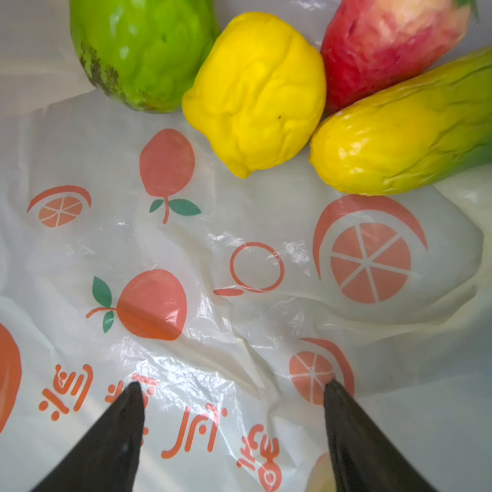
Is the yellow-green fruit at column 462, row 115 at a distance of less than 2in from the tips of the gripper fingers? Nope
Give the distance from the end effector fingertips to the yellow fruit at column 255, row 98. About 11.2cm
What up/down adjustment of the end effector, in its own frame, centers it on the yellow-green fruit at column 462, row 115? 7.8cm up
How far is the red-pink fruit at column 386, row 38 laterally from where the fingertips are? 7.0cm to the right
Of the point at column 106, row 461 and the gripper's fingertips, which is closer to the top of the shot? The gripper's fingertips
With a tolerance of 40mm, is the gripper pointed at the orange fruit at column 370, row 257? Nope
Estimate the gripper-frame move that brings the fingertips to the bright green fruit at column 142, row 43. 4.1cm to the left, 10.6cm up, 9.3cm forward
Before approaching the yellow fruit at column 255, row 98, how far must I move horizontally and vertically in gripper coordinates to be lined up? 1.1cm to the right, 8.4cm up
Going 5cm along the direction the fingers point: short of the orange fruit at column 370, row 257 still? Yep
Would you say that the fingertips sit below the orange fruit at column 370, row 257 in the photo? Yep
